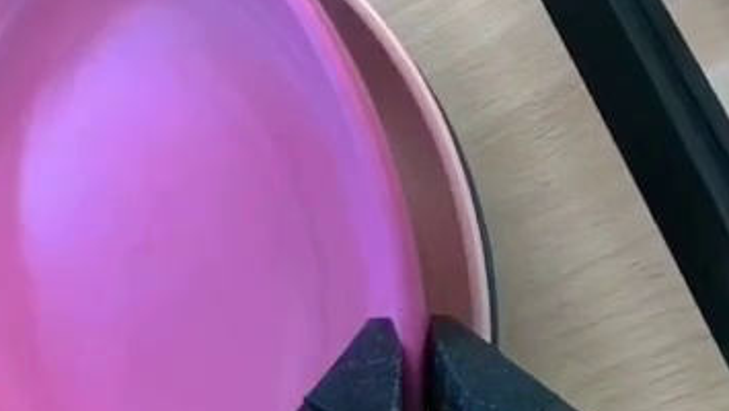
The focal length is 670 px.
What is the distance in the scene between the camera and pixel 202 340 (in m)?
0.16

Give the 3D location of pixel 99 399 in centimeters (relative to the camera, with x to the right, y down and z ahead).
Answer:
(-7.1, 5.2, 17.5)

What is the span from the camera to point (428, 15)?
0.17 metres

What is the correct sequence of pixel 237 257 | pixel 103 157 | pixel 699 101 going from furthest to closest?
pixel 699 101
pixel 103 157
pixel 237 257

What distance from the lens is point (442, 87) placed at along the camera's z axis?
17.2 cm

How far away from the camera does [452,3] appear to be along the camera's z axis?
0.567ft

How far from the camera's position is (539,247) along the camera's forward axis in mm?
161

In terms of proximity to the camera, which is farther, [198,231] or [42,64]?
[42,64]

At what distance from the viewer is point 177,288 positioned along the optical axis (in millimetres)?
161

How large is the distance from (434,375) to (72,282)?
0.13 meters

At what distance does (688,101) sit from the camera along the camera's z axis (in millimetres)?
272

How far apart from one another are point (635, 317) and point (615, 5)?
69 mm

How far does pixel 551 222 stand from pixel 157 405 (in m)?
0.11

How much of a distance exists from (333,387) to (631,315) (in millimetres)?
98

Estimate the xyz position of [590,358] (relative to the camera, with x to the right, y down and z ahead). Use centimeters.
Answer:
(5.3, 3.6, 15.5)

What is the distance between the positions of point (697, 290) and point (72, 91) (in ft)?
0.51

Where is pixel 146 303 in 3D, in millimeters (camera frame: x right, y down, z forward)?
(-55, 25, 167)

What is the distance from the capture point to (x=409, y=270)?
0.307 ft

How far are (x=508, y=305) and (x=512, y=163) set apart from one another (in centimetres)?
3.5

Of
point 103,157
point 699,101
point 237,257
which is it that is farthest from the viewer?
point 699,101

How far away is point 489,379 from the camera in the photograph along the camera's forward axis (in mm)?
81

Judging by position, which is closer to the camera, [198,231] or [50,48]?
[198,231]

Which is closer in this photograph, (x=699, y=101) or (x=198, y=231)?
(x=198, y=231)
